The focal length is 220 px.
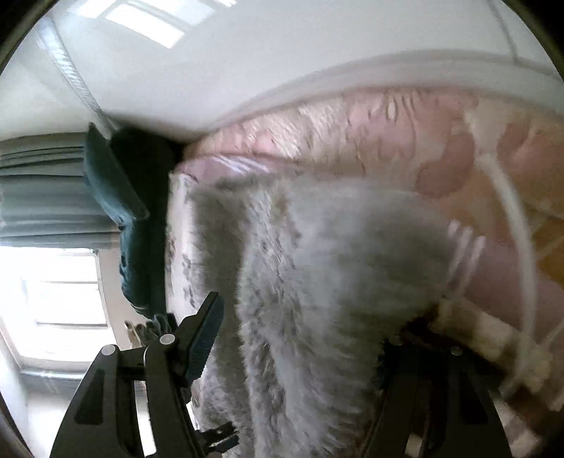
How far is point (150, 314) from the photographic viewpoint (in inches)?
32.20

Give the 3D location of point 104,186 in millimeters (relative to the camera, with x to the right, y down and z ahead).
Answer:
(-642, -184, 589)

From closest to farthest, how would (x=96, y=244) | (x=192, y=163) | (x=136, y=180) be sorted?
(x=192, y=163), (x=136, y=180), (x=96, y=244)

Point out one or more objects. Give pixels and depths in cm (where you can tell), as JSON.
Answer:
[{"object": "pants", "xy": [317, 264]}, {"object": "teal cushion", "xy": [116, 197], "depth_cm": 63.1}, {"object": "white cable", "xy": [522, 229]}, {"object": "bright window", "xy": [53, 282]}, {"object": "pink quilt", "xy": [388, 141]}]

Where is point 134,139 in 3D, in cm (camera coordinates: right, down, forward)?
(-52.1, -34.9, 59.3)

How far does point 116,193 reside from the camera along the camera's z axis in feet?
2.036

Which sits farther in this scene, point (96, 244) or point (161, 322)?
point (96, 244)

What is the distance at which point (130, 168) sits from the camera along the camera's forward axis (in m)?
0.618

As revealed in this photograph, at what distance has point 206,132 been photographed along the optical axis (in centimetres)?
47.0

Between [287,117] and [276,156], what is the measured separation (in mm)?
50

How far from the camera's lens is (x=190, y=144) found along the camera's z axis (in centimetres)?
62.3

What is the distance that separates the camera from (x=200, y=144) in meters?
0.523

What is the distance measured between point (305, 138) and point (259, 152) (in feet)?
0.284

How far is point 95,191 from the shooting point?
616 mm

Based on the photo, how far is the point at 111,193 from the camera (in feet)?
2.021

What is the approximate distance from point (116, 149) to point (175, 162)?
0.242 meters

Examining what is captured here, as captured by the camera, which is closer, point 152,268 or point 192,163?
point 192,163

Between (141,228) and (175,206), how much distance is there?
9.61 inches
